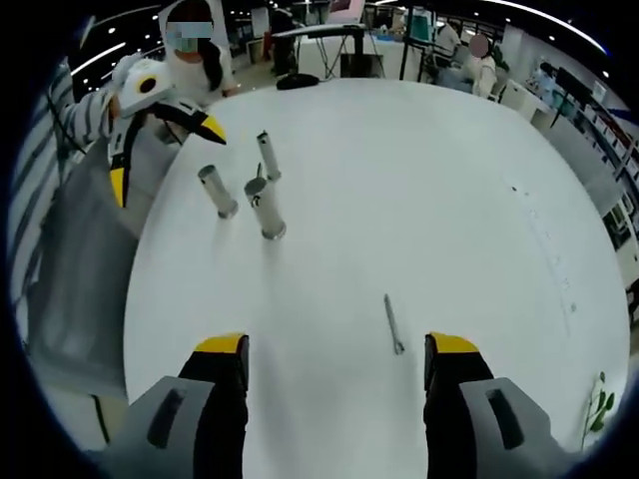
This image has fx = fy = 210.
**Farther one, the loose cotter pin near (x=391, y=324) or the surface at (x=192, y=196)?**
The surface at (x=192, y=196)

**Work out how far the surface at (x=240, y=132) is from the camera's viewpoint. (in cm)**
About 32.3 centimeters

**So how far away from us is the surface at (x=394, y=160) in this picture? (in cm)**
About 26.4 centimeters

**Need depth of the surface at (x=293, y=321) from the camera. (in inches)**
About 6.5 inches

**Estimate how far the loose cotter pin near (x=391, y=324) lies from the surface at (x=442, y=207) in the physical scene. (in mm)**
About 150 millimeters

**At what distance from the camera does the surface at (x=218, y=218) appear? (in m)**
About 0.223 meters

